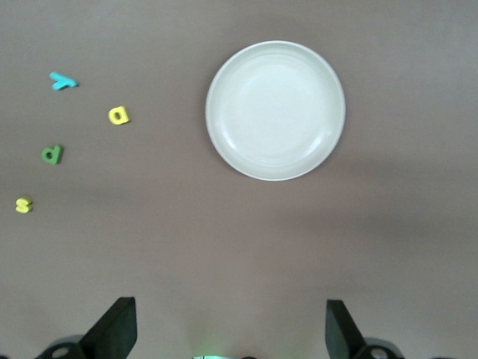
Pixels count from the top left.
Planning a pinch grasp on the beige plate @ (275, 110): how wide is it?
[A] 39.6 cm
[B] 10.1 cm
[C] 20.0 cm
[D] 5.1 cm
C
The green stemmed letter @ (52, 153) is how far from the camera?
[A] 99.3 cm
[B] 25.7 cm
[C] 50.6 cm
[D] 195.1 cm
C
Estimate the distance between the camera and the beige plate @ (275, 110).
[A] 48.1 cm
[B] 27.8 cm
A
Between the green stemmed letter @ (52, 153) and the beige plate @ (275, 110), how far is it?
[A] 124.0 cm
[B] 54.0 cm
[C] 35.6 cm
[D] 81.8 cm
C
